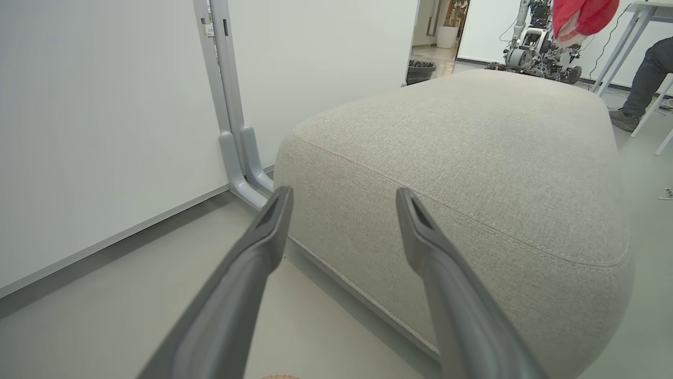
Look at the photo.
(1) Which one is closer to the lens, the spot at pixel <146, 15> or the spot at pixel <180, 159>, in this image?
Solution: the spot at pixel <146, 15>
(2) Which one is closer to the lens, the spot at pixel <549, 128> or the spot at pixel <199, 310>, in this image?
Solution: the spot at pixel <199, 310>
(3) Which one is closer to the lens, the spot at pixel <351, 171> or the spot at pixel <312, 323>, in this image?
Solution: the spot at pixel <351, 171>
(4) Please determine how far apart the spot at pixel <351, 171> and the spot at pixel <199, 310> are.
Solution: 33.4 cm
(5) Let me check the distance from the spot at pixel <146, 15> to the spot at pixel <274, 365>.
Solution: 68.5 cm
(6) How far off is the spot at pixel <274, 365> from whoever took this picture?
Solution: 43.7 cm
